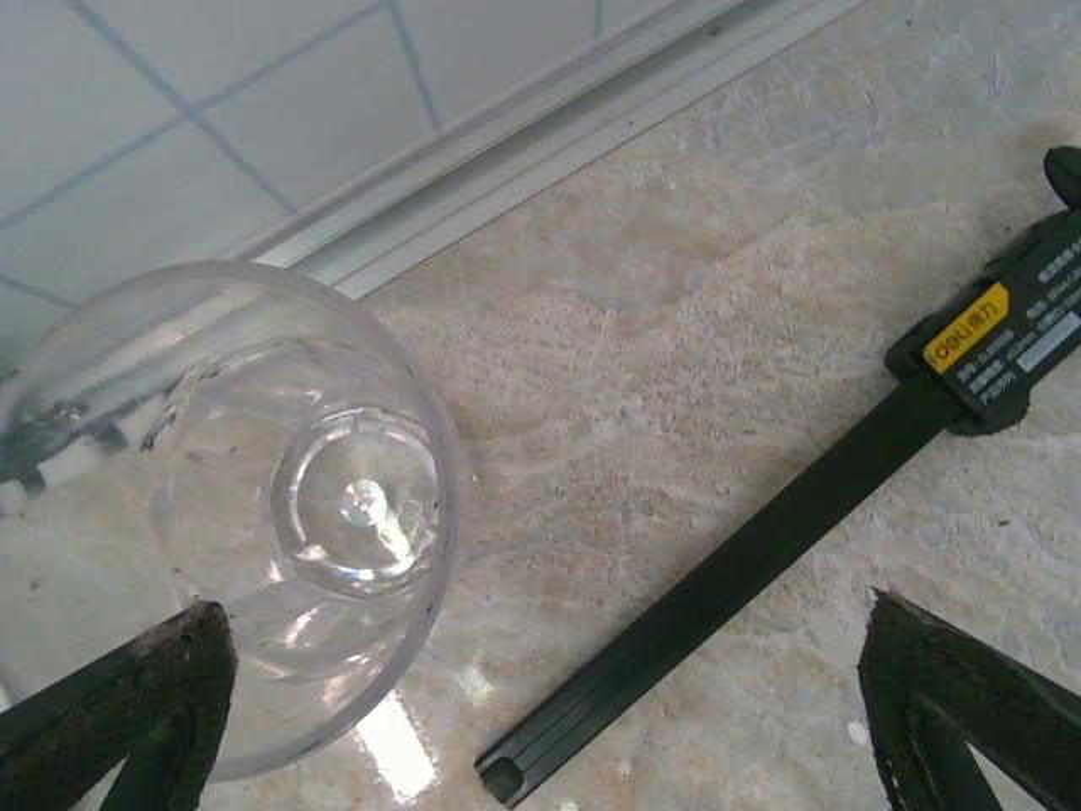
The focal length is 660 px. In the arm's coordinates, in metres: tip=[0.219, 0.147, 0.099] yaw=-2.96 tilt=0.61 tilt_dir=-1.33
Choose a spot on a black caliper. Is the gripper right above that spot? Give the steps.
Black caliper: pixel (794, 541)
Where the gripper would land: (560, 565)
Gap right in the image ≈ 0.063 m
Gap up in the image ≈ 0.008 m
Image right, in the arm's axes = (cos(yaw), sin(yaw)) = (cos(-2.96), sin(-2.96)) = (-0.984, -0.181)
Image up, in the arm's axes = (-sin(yaw), cos(yaw)) = (0.181, -0.984)
Move = gap right × image right + gap up × image up = 0.063 × (-0.984, -0.181) + 0.008 × (0.181, -0.984) = (-0.061, -0.019) m
Goal = tip + move = (0.219, 0.147) + (-0.061, -0.019) = (0.158, 0.128) m
Length of the move = √((-0.061)² + (-0.019)²) = 0.064 m
Lined up (within 0.02 m)? 0.064 ≥ 0.02, so no
